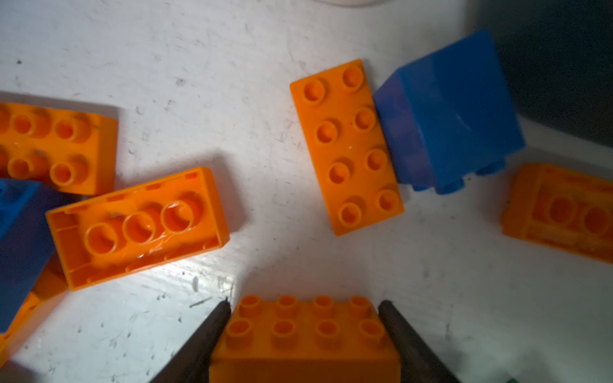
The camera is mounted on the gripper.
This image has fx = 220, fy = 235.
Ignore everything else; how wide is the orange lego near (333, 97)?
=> 3.1 cm
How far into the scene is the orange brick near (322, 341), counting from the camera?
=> 7.3 cm
